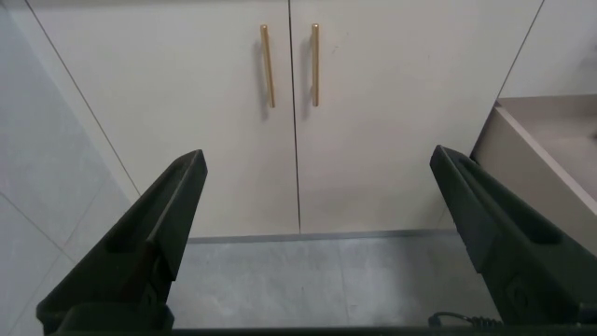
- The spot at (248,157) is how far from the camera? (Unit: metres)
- The distance from the camera to the spot at (248,157) is 0.701 m.
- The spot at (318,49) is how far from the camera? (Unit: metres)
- The distance from the camera to the spot at (318,49) is 0.515 m.
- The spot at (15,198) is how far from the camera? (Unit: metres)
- The distance from the camera to the spot at (15,198) is 0.522 m.
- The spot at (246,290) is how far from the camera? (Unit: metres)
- The distance from the camera to the spot at (246,290) is 0.925 m.
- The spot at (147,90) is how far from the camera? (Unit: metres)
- The distance from the camera to the spot at (147,90) is 0.576 m.
